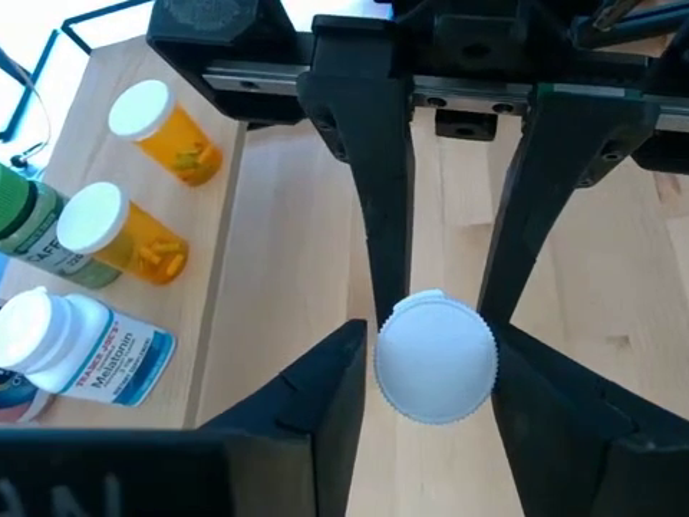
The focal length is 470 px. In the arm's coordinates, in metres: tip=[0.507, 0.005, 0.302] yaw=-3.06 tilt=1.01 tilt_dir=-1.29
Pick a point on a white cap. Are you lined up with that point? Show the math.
White cap: at (435, 352)
Going straight down, the gripper lands at: (430, 343)
Offset right in the picture ≈ 0.004 m
Offset up in the picture ≈ -0.008 m
Picture right, in the arm's axes = (cos(yaw), sin(yaw)) = (cos(-3.06), sin(-3.06)) = (-0.997, -0.082)
Picture up, in the arm's axes = (-sin(yaw), cos(yaw)) = (0.082, -0.997)
Move = offset right × picture right + offset up × picture up = 0.004 × (-0.997, -0.082) + (-0.008) × (0.082, -0.997) = (-0.005, 0.008) m
Target = tip + move = (0.507, 0.005) + (-0.005, 0.008) = (0.502, 0.013) m
Length of the move = √((-0.005)² + 0.008²) = 0.009 m
Lined up (within 0.02 m)? 0.009 < 0.02, so yes
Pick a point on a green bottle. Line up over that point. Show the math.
Green bottle: at (2, 207)
Going straight down, the gripper lands at: (430, 343)
Offset right in the picture ≈ -0.240 m
Offset up in the picture ≈ 0.127 m
Picture right, in the arm's axes = (cos(yaw), sin(yaw)) = (cos(-3.06), sin(-3.06)) = (-0.997, -0.082)
Picture up, in the arm's axes = (-sin(yaw), cos(yaw)) = (0.082, -0.997)
Move = offset right × picture right + offset up × picture up = -0.240 × (-0.997, -0.082) + 0.127 × (0.082, -0.997) = (0.250, -0.107) m
Target = tip + move = (0.507, 0.005) + (0.250, -0.107) = (0.757, -0.102) m
Length of the move = √(0.250² + (-0.107)²) = 0.272 m
Lined up already (within 0.02 m)? 0.272 ≥ 0.02, so no
